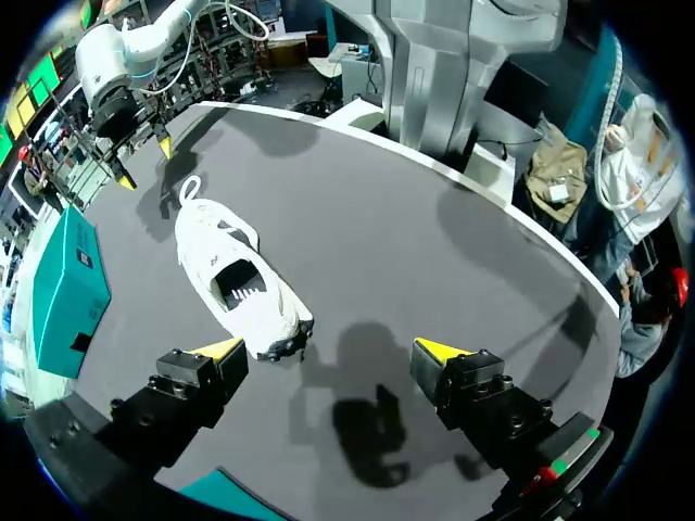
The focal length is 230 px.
### Can you tell how far the point at (480, 186) is from the camera in inches?
The depth is 15.3 inches.

### Which is farther away in this picture, the point at (206, 289) or the point at (290, 378)?
The point at (290, 378), by depth.

### Do you think the point at (324, 131) or the point at (402, 389) is closer to the camera?
The point at (402, 389), it seems.

### Is the point at (192, 276) farther from the camera than the point at (496, 165), or is it the other way around?
I think the point at (496, 165).

### How far is the point at (402, 389) to the point at (290, 378) in inches?
Just about 5.4 inches.

### The point at (480, 186) and the point at (206, 289): distance in inches?
I'd say 19.5 inches.

